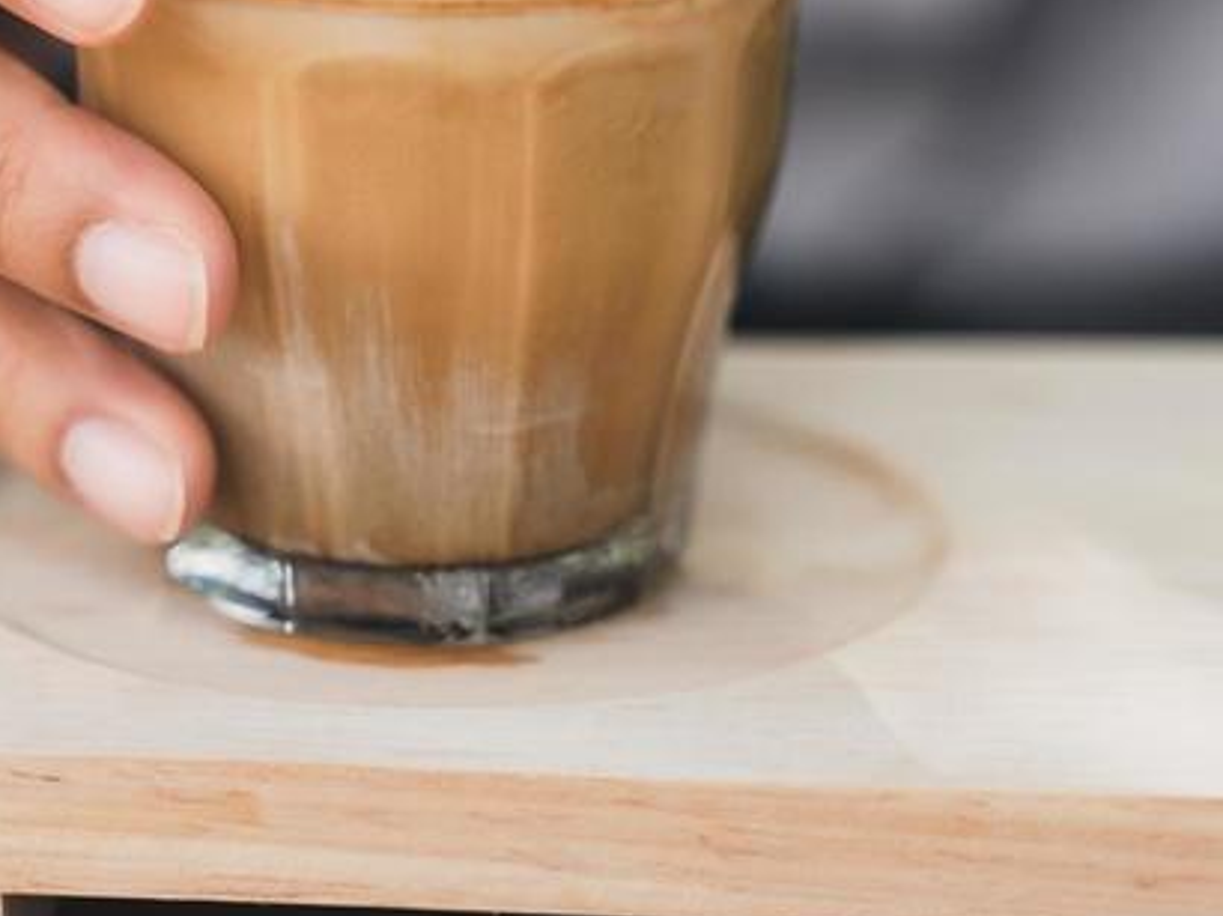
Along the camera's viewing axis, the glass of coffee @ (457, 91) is forty-two centimetres out.
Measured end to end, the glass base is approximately five centimetres.
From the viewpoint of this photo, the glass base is forty-four centimetres away.
